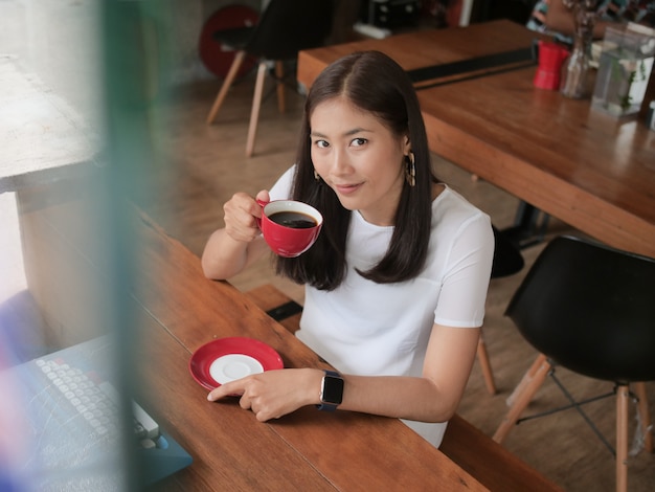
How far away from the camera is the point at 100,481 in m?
0.51

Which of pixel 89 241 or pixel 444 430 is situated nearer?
pixel 89 241

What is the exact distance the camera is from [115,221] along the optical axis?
311 millimetres

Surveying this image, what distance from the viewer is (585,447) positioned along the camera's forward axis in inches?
84.4

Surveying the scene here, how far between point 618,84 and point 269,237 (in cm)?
145

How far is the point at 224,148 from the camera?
3.61 metres

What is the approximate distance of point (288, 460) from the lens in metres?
1.01

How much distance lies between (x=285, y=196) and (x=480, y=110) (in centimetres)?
93

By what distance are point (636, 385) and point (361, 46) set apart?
1.35 m

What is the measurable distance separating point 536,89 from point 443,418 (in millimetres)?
1461

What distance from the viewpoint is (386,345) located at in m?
1.43

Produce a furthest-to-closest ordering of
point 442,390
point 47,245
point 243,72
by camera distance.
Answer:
point 243,72 → point 442,390 → point 47,245

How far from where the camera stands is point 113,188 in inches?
12.1

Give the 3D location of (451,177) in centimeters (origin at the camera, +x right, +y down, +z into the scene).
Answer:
(59, -32, 357)

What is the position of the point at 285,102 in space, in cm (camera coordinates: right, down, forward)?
(-23, -78, 411)

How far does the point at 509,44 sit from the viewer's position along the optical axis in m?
2.69

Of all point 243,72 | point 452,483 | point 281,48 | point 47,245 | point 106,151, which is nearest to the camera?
point 106,151

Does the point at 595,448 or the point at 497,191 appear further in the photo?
the point at 497,191

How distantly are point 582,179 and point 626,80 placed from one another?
513mm

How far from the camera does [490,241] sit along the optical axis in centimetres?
132

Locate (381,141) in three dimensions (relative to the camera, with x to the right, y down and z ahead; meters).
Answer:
(0.09, -0.17, 1.23)

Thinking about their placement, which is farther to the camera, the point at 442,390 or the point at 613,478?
the point at 613,478

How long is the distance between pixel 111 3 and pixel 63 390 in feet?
2.31
